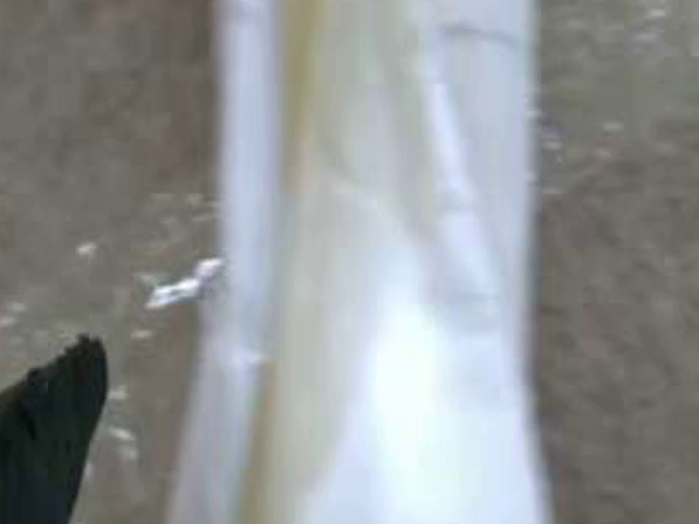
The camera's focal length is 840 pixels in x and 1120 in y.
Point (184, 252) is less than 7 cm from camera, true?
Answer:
no
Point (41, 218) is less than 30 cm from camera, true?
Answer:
yes
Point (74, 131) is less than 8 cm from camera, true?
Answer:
no
